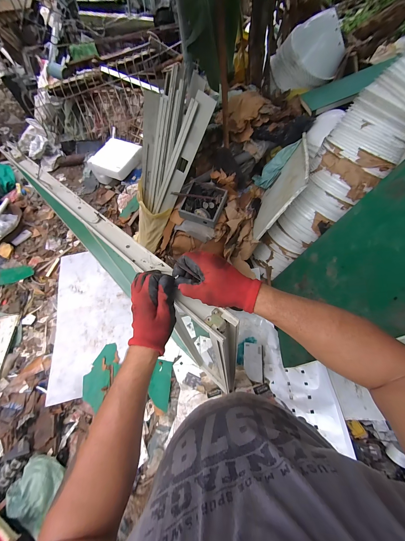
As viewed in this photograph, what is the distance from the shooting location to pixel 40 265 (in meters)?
2.05

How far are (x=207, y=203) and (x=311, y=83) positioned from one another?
1041 millimetres

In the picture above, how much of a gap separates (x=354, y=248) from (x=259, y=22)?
4.650ft

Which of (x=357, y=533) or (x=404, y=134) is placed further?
(x=404, y=134)

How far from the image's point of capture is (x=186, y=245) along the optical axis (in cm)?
142.9

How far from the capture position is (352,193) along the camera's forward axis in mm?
1062

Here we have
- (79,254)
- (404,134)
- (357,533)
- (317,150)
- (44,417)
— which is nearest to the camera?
(357,533)

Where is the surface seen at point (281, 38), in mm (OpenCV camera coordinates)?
(562, -1648, 1529)

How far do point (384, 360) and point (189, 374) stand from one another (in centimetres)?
129.0

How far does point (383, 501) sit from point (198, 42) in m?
2.26

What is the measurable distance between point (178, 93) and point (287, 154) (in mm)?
742

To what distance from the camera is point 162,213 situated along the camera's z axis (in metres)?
1.46

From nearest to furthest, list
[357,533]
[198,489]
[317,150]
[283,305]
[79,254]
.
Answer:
[357,533], [198,489], [283,305], [317,150], [79,254]

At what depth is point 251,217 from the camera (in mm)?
1448

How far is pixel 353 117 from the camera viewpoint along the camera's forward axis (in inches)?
38.98

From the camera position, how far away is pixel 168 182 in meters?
1.33

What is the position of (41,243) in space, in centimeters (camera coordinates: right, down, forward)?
(-168.0, -28.2, 225.5)

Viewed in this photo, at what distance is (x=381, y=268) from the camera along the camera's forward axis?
850 mm

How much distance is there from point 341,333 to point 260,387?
1187mm

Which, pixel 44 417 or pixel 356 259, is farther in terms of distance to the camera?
pixel 44 417

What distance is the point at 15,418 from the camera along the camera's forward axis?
1380 mm

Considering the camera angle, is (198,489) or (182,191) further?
(182,191)

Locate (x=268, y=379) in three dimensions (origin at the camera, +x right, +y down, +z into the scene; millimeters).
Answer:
(401, 664, 1321)
